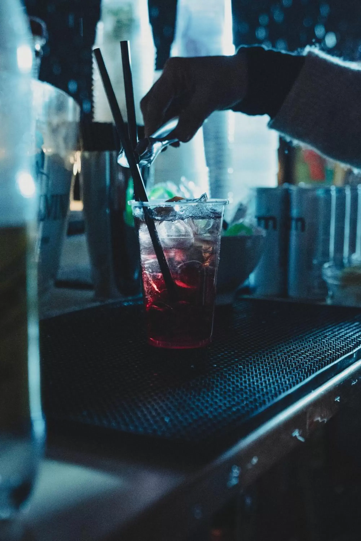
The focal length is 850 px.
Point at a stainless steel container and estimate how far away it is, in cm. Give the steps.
Location: (52, 172)
Edges: (44, 292), (55, 88)
Size in the image = √((55 − 44)² + (292 − 88)²) = 204 px
Actual size ≈ 20.0 cm
Depth = focal length × actual size / size in the image = 850 × 20.0 / 204 = 83.3 cm
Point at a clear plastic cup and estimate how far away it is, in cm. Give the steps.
Location: (185, 270)
Edges: (179, 348), (182, 200)
Size in the image = √((182 − 179)² + (348 − 200)²) = 148 px
Actual size ≈ 11.5 cm
Depth = focal length × actual size / size in the image = 850 × 11.5 / 148 = 66.0 cm
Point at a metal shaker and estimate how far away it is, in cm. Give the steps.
Location: (109, 226)
Edges: (98, 151), (119, 295)
Size in the image = √((119 − 98)² + (295 − 151)²) = 146 px
Actual size ≈ 15.2 cm
Depth = focal length × actual size / size in the image = 850 × 15.2 / 146 = 88.5 cm
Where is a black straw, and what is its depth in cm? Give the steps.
Location: (134, 172)
Edges: (96, 48), (173, 297)
Size in the image = √((173 − 96)² + (297 − 48)²) = 261 px
Actual size ≈ 20.3 cm
Depth = focal length × actual size / size in the image = 850 × 20.3 / 261 = 66.1 cm
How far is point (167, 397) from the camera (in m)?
0.561
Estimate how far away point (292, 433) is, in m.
0.544
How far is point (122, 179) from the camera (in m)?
0.879
